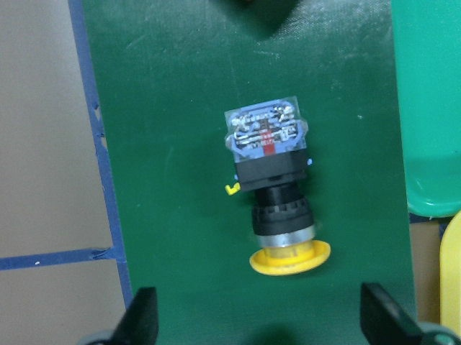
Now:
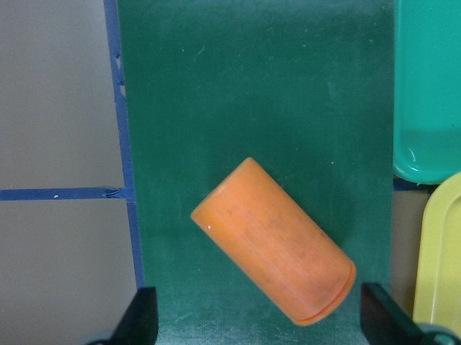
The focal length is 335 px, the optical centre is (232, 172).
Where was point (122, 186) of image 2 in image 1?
[111, 246]
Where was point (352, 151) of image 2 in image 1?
[364, 196]
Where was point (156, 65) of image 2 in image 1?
[141, 120]
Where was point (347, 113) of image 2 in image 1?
[355, 156]
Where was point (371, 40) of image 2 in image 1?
[372, 77]
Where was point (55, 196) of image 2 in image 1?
[37, 263]
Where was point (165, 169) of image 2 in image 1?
[159, 234]
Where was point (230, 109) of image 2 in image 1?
[227, 162]
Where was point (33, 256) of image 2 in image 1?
[16, 332]
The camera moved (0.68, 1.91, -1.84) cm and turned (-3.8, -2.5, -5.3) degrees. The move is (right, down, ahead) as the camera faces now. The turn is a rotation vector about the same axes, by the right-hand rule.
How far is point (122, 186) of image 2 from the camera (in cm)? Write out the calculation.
In image 1: (111, 246)
Lens distortion: small
Corrected for the turn = (111, 246) rotated by (3.8, 2.5, 5.3) degrees = (123, 212)
Disparity in y = 212 - 186 = 26 px
Pixels from centre = 212 - 172 = 40 px
Depth = (focal length × move down - pixels from centre × move ahead) / disparity = (335 × 1.91 - 40 × (-1.84)) / 26 = (639.85 - (-73.6)) / 26 = 713.45 / 26 = 27.4 cm
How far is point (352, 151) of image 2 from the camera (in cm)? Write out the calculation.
In image 1: (364, 196)
Lens distortion: small
Corrected for the turn = (364, 196) rotated by (3.8, 2.5, 5.3) degrees = (379, 187)
Disparity in y = 187 - 151 = 36 px
Pixels from centre = 187 - 172 = 15 px
Depth = (focal length × move down - pixels from centre × move ahead) / disparity = (335 × 1.91 - 15 × (-1.84)) / 36 = (639.85 - (-27.6)) / 36 = 667.45 / 36 = 18.5 cm
